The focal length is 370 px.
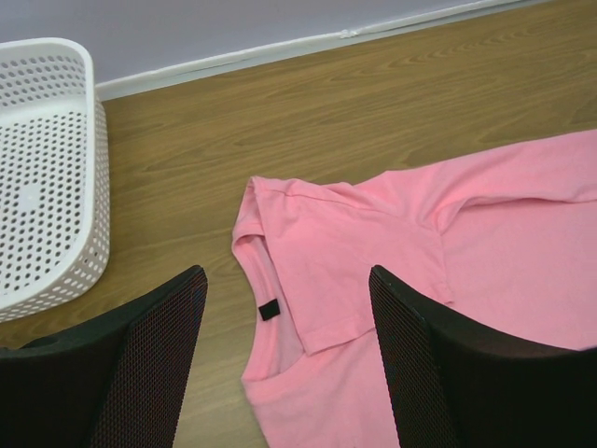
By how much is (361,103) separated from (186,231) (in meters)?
0.295

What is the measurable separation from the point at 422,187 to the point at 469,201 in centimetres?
5.6

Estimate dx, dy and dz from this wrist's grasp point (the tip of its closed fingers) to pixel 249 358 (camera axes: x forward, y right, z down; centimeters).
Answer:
(20.7, -4.5, 11.1)

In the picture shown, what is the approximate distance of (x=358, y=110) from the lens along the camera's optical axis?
1.655ft

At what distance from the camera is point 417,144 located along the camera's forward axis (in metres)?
0.475

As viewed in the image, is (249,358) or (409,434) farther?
(249,358)

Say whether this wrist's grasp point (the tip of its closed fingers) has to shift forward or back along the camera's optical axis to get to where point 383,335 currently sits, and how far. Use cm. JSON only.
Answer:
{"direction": "back", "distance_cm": 2.1}

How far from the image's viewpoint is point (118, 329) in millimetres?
83

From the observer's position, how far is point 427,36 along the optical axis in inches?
22.58

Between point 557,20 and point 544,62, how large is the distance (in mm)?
111

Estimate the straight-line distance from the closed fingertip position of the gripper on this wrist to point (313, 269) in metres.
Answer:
0.246

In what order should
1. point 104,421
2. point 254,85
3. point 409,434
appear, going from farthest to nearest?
point 254,85, point 409,434, point 104,421

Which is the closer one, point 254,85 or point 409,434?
point 409,434

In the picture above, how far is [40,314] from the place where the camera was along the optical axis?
0.384 meters

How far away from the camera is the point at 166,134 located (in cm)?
49.3

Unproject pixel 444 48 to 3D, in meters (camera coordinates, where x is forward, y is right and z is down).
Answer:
(0.561, 0.222, -0.281)

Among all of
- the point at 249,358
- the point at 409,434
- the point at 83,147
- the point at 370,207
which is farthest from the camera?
the point at 83,147

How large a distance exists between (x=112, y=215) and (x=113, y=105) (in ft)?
0.619

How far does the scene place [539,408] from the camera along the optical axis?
0.050m

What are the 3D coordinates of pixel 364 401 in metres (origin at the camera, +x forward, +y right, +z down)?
(0.337, 0.058, 0.160)

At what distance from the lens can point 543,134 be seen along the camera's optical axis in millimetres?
477

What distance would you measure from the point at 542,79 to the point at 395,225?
13.39 inches

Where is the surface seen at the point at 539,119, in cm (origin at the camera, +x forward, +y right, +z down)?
(49.0, 32.3, -14.9)

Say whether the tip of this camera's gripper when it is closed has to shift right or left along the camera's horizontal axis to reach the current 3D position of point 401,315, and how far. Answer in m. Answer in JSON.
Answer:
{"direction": "right", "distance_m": 0.035}

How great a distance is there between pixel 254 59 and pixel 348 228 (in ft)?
1.086

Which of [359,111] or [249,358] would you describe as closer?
[249,358]

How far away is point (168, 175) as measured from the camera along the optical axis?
461 millimetres
